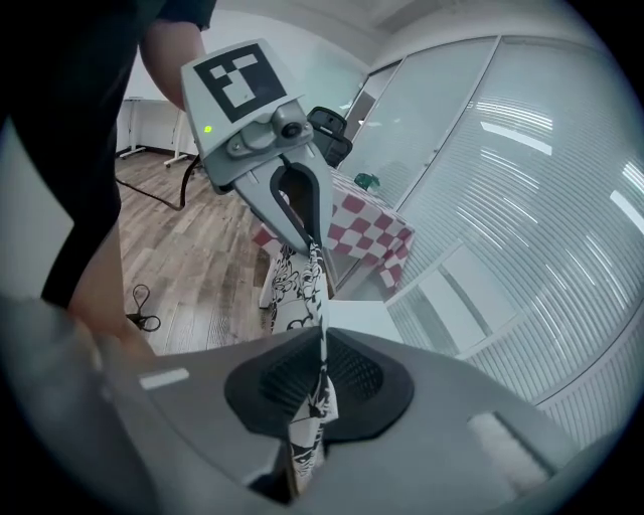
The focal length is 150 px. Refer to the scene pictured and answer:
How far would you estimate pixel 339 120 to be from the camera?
935 mm

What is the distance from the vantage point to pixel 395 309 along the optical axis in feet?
2.333

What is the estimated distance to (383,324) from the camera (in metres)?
0.544

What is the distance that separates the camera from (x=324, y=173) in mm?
155

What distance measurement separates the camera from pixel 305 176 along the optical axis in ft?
0.504

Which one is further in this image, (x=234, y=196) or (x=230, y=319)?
(x=234, y=196)

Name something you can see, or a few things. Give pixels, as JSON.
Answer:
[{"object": "cushion", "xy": [297, 293]}]

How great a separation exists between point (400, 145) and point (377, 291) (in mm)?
1019

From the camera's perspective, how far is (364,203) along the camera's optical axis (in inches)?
20.56

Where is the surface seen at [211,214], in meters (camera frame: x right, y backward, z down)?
(-1.044, -1.214, -0.344)

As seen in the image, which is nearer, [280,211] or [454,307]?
[280,211]

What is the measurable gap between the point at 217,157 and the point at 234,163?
1.6 centimetres

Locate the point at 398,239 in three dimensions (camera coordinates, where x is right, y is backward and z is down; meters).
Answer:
(0.388, -0.711, -0.057)

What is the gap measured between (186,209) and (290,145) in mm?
1591

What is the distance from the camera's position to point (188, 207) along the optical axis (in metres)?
1.119

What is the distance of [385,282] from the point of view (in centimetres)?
73.3

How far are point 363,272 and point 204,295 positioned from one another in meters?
0.963
